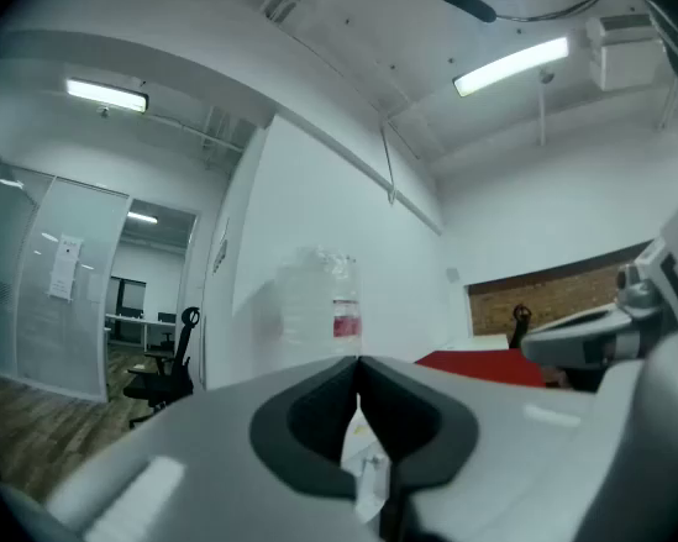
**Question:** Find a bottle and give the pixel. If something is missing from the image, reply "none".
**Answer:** (x=320, y=299)

